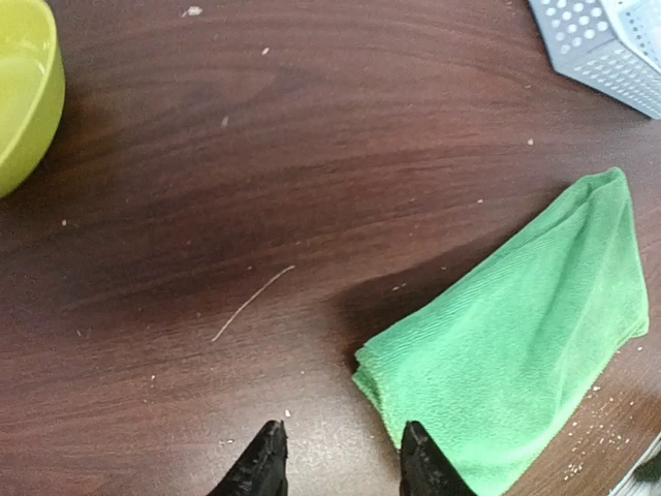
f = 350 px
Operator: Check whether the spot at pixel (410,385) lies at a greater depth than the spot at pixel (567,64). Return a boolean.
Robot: False
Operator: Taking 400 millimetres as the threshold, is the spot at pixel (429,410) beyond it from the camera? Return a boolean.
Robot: False
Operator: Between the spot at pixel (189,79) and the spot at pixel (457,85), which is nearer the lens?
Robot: The spot at pixel (189,79).
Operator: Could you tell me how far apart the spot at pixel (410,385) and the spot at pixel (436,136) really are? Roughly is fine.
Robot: 147 millimetres.
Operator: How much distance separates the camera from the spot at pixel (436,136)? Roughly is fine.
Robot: 203 millimetres.
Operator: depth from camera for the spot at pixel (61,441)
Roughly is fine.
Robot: 129 millimetres.
